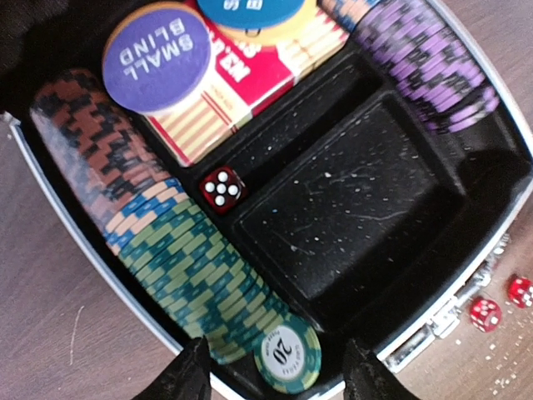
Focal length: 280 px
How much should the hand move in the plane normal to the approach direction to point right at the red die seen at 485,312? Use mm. right: 132, down: 28
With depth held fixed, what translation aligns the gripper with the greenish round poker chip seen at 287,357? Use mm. right: 5, down: 21
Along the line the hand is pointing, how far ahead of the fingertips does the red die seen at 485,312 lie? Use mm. 32
